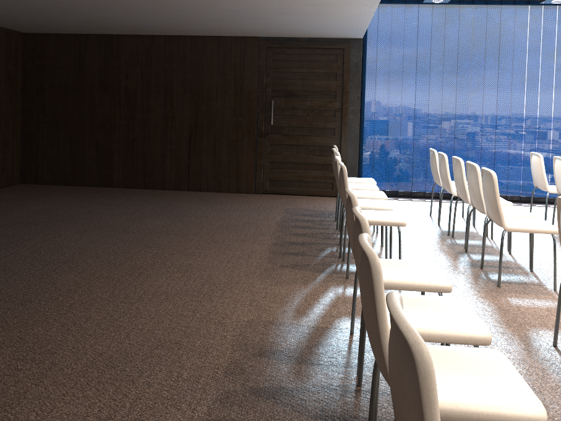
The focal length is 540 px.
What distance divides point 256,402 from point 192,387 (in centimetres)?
32

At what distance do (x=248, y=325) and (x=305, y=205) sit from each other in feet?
14.2

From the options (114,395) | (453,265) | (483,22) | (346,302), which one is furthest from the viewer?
(483,22)

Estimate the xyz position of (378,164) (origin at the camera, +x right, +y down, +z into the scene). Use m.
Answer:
(1.54, -0.72, 8.54)

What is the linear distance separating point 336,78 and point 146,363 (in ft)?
20.2

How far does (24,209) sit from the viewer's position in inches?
266

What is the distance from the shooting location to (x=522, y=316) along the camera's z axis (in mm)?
3771

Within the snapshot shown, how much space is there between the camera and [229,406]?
2.55m

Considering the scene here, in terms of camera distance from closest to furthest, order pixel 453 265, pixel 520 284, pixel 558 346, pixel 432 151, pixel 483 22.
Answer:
pixel 558 346 < pixel 520 284 < pixel 453 265 < pixel 432 151 < pixel 483 22

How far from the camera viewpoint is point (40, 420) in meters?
2.39

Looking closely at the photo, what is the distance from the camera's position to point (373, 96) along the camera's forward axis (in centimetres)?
838

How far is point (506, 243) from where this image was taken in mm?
5845

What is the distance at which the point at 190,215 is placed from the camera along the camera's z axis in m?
6.75

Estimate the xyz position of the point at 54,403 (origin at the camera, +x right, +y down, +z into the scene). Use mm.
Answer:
(-994, 838, 2514)

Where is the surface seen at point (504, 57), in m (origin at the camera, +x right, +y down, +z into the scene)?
(3.42, -2.33, 8.09)

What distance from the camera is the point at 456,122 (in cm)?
831

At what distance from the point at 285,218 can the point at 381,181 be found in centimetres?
248

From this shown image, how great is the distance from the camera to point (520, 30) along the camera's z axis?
800cm

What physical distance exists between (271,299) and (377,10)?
19.2 feet

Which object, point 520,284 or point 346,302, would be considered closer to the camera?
point 346,302

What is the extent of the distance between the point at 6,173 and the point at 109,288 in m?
5.45

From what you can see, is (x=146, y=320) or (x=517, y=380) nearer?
(x=517, y=380)
